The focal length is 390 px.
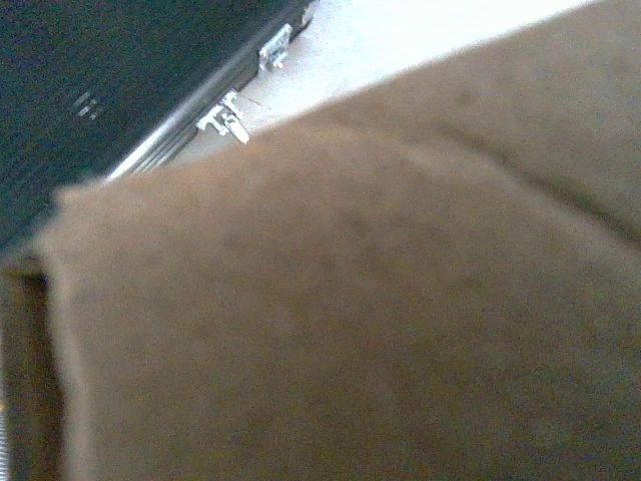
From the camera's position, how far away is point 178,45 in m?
0.206

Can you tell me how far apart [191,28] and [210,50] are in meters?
0.014

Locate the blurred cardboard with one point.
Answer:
(381, 301)

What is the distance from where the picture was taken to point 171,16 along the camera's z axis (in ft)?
0.674

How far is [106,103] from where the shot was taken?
0.200 m

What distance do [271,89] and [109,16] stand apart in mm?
110

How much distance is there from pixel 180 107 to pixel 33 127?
0.234 ft

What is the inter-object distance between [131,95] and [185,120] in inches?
1.16

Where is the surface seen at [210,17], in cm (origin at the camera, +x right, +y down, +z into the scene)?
(-5.6, -12.0, 20.9)

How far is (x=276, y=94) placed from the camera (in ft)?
0.921

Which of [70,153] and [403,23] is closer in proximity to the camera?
[70,153]

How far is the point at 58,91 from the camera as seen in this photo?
195mm

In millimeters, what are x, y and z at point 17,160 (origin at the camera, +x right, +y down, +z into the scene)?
(-147, -40, 192)

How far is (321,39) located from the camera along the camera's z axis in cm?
28.7

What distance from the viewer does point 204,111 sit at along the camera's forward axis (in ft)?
0.762

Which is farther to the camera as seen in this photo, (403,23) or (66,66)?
(403,23)

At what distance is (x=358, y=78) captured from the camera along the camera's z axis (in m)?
0.292
